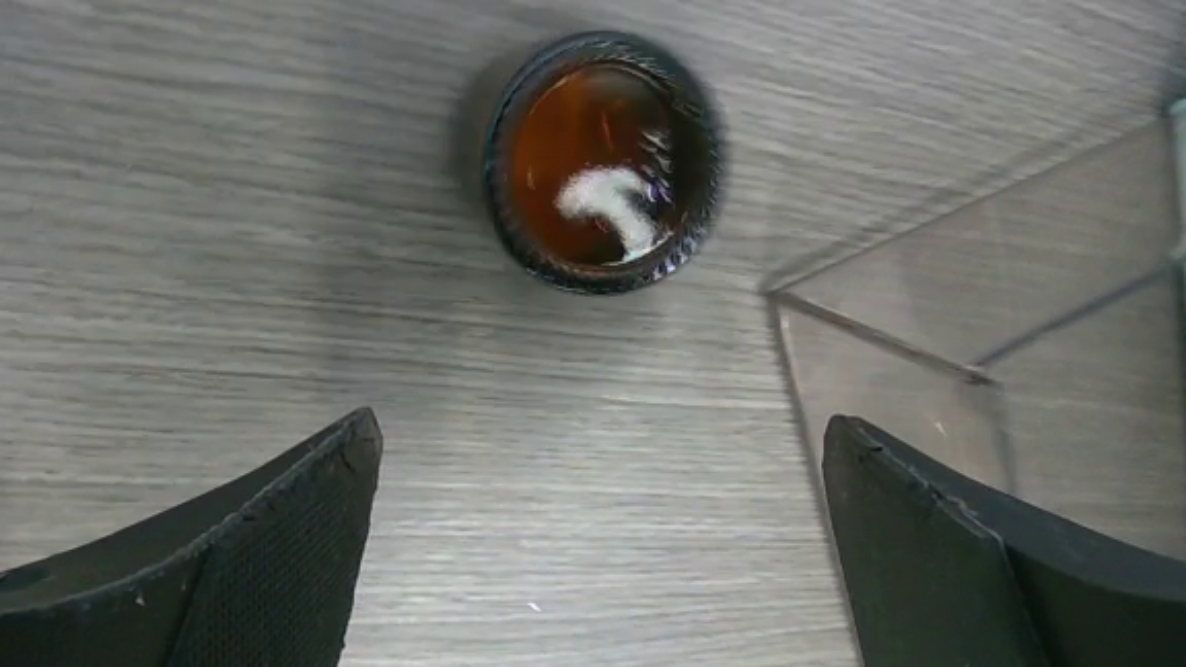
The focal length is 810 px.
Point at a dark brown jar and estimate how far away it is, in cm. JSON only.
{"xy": [600, 134], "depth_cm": 15.9}
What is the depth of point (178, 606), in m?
0.08
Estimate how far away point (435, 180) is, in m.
0.16
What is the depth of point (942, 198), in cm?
20.7
